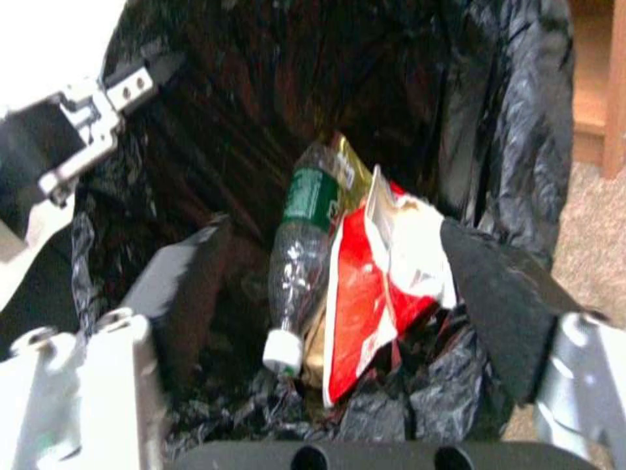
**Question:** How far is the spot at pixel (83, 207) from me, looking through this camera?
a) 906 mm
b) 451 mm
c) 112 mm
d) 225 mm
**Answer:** d

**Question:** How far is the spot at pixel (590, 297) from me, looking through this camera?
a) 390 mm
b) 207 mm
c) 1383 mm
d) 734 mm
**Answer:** a

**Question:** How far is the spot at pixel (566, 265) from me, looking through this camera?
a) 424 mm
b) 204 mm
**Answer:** a

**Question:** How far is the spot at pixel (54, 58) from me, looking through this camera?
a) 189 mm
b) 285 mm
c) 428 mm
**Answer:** c

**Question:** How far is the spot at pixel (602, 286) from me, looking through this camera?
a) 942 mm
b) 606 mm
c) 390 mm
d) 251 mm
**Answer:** c

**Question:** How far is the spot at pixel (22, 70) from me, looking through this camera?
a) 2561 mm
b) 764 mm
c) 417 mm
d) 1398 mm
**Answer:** c

